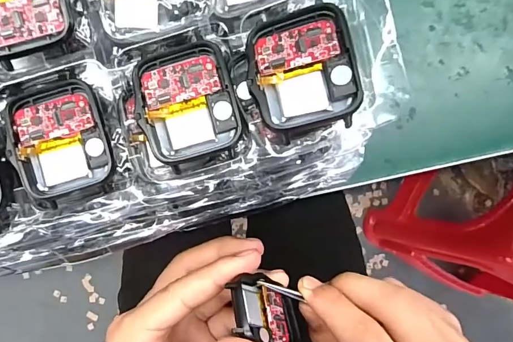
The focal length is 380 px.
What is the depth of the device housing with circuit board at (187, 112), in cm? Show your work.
Edges: (167, 53), (199, 158)
Actual size ≈ 4.3 cm
Apparent size = √((199 − 167)² + (158 − 53)²) = 110 px
Distance = focal length × actual size ÷ apparent size = 380 × 4.3 ÷ 110 = 14.9 cm
